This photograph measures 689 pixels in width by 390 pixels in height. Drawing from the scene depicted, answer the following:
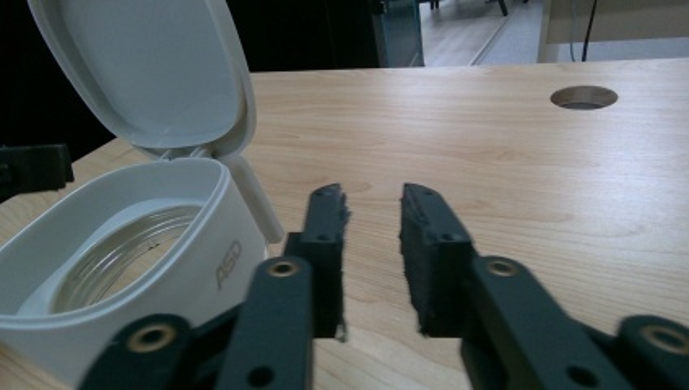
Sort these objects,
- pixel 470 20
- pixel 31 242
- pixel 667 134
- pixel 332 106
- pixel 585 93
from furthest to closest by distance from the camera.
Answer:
1. pixel 470 20
2. pixel 332 106
3. pixel 585 93
4. pixel 667 134
5. pixel 31 242

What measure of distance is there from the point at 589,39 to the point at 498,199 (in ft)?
4.13

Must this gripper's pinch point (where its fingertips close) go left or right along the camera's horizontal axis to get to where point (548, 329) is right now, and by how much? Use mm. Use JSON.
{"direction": "right", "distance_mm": 23}

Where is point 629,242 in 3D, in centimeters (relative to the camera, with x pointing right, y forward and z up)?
(15.0, 18.4, -2.5)

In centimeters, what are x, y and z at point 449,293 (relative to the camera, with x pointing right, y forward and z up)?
(2.3, 7.7, -2.2)

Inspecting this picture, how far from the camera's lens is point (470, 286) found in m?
0.07

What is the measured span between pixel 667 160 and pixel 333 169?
23.0 cm

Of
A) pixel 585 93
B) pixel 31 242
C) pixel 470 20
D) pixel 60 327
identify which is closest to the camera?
pixel 60 327

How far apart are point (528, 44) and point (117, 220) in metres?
2.50

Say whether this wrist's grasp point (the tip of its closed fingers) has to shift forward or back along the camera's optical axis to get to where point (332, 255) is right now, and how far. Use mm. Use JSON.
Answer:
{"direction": "back", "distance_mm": 36}

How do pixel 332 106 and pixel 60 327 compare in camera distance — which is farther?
pixel 332 106

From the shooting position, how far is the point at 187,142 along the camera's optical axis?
0.500 feet

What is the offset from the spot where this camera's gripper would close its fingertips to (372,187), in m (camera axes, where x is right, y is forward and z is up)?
(0.013, 0.159, 0.012)

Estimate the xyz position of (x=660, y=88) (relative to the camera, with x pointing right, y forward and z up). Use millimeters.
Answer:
(264, 293, 89)

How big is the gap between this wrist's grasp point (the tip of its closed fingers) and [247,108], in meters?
0.07

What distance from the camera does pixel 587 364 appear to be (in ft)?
0.16

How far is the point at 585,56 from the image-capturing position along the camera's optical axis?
117.3 cm

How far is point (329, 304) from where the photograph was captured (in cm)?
7.9

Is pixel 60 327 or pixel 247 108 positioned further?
pixel 247 108

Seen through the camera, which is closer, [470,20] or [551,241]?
[551,241]

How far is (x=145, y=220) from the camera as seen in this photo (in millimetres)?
150

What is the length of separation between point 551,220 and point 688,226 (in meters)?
0.06

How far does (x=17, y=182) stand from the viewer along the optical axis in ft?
0.56

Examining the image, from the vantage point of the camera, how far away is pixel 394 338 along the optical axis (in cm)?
17.1

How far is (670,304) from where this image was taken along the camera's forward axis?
155 millimetres
